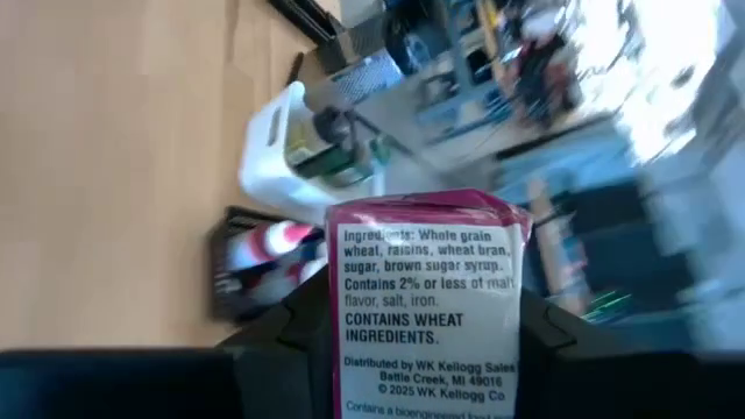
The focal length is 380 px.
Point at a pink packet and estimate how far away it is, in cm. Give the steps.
Position in the image: (425, 248)
Edges: (332, 304), (518, 304)
Span in the image = 518 − 332 = 186 px
Physical span ≈ 3.6 cm
Distance = focal length × physical span ÷ span in the image = 380 × 3.6 ÷ 186 = 7.4 cm
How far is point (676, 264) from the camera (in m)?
2.854
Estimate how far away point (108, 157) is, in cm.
32.9
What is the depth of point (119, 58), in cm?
36.2
